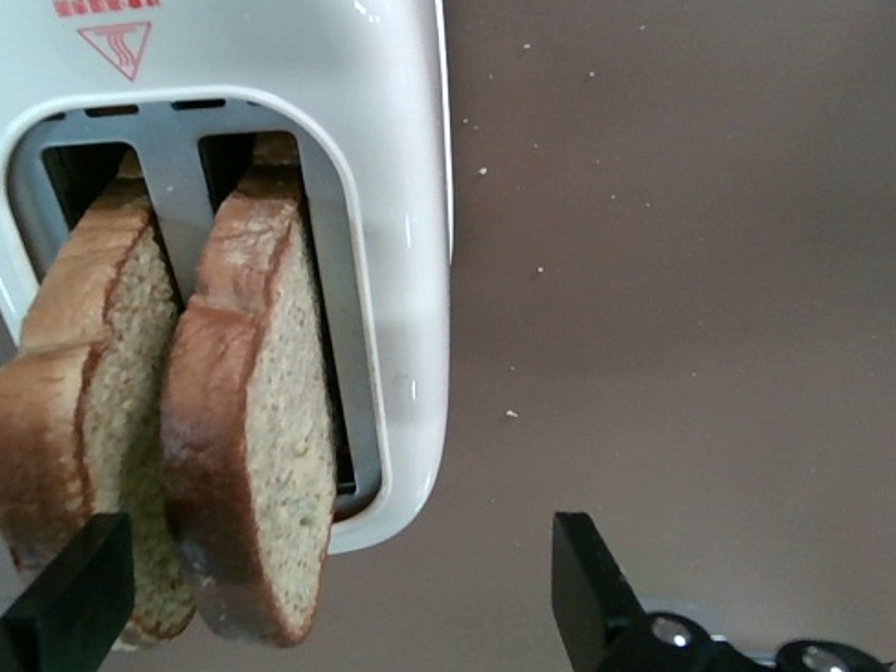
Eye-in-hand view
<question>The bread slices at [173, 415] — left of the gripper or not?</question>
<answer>yes</answer>
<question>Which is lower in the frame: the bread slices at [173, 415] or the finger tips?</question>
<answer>the finger tips</answer>
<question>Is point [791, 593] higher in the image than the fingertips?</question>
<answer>no</answer>
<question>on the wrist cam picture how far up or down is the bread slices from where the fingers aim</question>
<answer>up 3.2 centimeters</answer>
